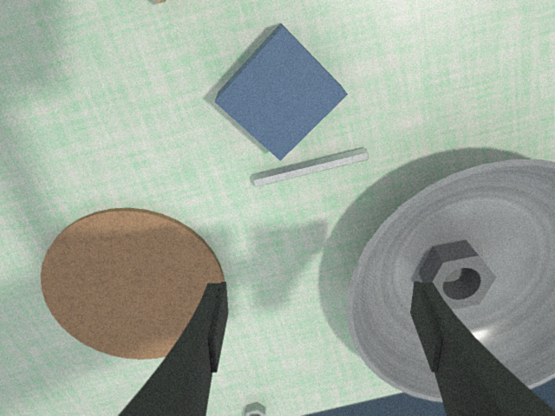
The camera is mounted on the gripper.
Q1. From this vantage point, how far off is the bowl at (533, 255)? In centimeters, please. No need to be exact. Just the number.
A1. 27

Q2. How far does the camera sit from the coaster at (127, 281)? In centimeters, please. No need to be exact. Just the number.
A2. 26

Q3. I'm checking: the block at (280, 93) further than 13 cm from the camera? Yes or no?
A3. Yes.

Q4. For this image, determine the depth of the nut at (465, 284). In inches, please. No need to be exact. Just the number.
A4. 10

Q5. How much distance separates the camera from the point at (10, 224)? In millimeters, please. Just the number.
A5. 251

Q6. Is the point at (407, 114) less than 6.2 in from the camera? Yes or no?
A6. No.

